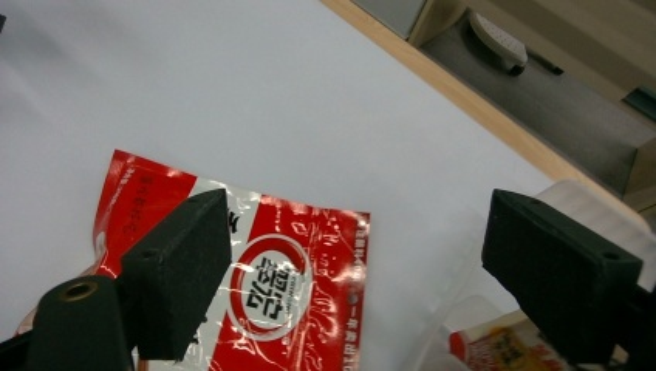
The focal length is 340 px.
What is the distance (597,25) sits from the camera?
1095 millimetres

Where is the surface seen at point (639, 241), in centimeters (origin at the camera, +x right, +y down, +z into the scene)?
(26.5, 4.8, 28.3)

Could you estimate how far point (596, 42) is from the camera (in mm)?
1119

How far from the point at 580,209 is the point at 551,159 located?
0.212 m

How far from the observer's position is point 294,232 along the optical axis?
0.293m

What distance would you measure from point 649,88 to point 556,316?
1477mm

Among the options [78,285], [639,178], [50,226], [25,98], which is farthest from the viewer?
[639,178]

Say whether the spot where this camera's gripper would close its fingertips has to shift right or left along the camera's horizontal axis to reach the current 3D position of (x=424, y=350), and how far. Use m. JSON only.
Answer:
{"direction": "right", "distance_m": 0.069}

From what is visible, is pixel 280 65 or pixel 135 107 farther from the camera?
pixel 280 65

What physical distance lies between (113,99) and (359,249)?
0.903ft

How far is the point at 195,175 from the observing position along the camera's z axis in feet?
0.988

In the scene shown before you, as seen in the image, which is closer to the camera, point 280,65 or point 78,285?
point 78,285

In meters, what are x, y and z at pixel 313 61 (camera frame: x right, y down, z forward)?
(-0.018, -0.159, 0.431)

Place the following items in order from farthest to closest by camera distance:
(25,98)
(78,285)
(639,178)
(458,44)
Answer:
1. (458,44)
2. (639,178)
3. (25,98)
4. (78,285)

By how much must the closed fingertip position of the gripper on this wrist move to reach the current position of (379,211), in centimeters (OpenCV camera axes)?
(4.3, 1.9, 21.8)

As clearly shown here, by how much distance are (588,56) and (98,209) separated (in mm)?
1475

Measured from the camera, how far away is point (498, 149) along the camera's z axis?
42.7cm

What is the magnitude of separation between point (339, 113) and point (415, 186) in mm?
120

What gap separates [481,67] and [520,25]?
1.512 ft

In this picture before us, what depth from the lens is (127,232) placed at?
0.775ft

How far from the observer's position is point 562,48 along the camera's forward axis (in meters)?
1.188

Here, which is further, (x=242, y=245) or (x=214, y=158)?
(x=214, y=158)

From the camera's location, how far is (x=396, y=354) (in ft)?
0.858

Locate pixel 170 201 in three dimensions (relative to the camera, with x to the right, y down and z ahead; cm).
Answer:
(-12.4, 1.3, 26.5)

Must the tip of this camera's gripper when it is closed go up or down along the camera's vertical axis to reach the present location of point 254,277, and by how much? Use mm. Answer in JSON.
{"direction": "down", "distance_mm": 66}

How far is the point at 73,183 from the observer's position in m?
0.270

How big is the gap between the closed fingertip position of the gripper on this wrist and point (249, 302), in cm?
17.4
